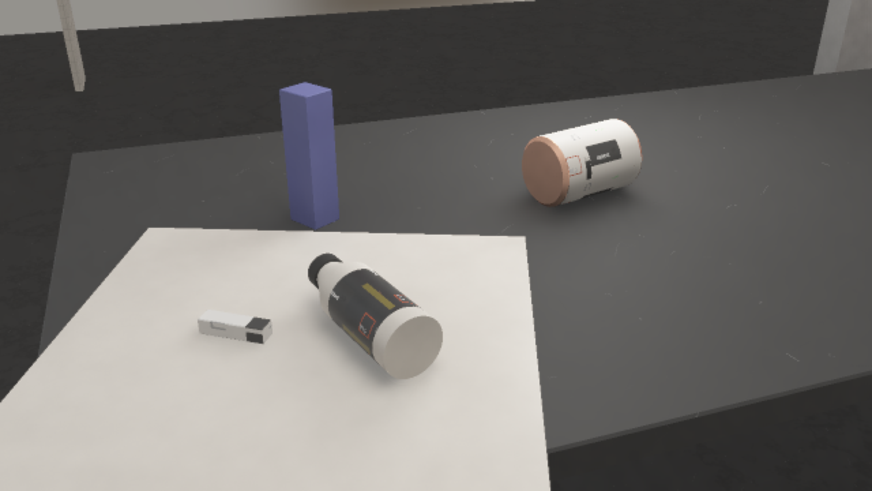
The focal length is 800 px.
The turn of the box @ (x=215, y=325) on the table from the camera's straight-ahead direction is 74 degrees.
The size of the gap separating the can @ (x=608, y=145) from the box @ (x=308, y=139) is 19.8 cm.
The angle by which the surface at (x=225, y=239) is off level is 0 degrees.
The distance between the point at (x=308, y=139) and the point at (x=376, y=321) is 25.2 cm.
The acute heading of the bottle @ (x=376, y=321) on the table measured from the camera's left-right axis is 56 degrees.
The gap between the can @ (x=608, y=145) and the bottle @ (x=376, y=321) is 25.1 cm.
